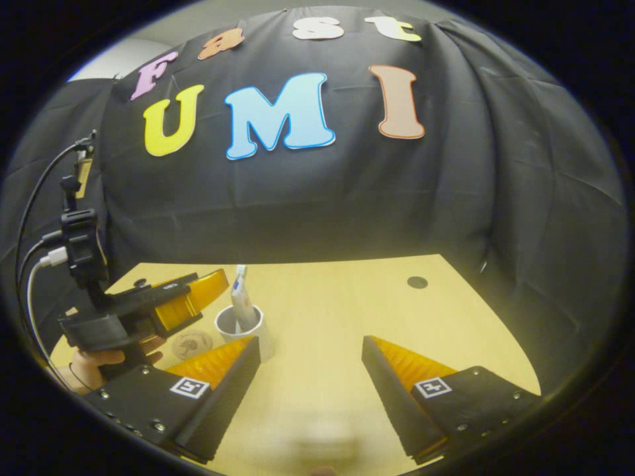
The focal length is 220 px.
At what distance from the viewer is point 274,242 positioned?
2.187ft

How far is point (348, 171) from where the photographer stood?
0.57 meters

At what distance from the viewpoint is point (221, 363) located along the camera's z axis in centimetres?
9.1

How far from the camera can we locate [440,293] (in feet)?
1.32

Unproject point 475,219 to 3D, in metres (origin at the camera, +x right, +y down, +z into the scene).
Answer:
(0.537, -0.075, 0.568)

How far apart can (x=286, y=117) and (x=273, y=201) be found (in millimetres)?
301

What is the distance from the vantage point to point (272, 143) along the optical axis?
564mm

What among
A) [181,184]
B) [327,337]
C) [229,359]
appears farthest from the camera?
[181,184]

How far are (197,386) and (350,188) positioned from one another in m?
0.60

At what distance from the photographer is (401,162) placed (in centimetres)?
54.5

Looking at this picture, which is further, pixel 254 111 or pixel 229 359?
pixel 254 111

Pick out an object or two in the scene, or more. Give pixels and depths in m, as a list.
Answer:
- toothpaste tube (242, 305): 0.259 m
- round brown coaster (192, 344): 0.303 m

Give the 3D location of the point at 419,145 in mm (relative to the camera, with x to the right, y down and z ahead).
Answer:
(298, -312, 515)

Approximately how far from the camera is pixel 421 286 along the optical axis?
0.44 m

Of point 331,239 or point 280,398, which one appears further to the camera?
point 331,239

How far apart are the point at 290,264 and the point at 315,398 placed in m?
0.43

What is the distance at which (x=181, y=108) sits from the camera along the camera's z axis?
51.3 centimetres

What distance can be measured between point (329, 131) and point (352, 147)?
8.4 centimetres
